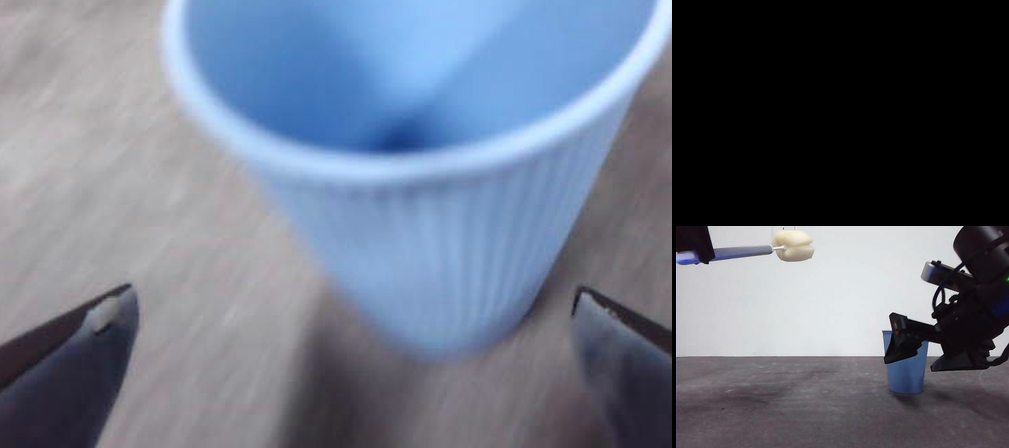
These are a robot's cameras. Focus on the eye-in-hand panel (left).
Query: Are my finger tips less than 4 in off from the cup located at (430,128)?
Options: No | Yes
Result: Yes
